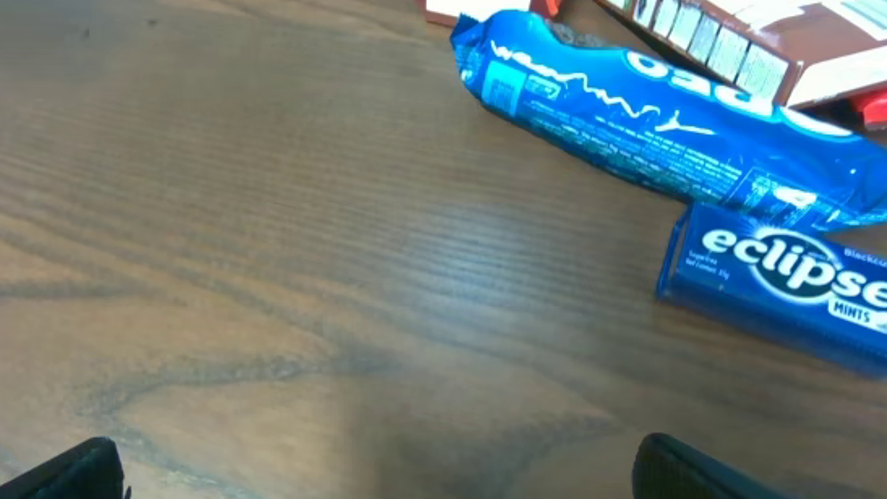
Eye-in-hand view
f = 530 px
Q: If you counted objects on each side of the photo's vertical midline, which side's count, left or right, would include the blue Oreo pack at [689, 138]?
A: right
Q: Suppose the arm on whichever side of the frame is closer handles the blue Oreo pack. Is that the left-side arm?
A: no
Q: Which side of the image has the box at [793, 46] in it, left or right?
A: right
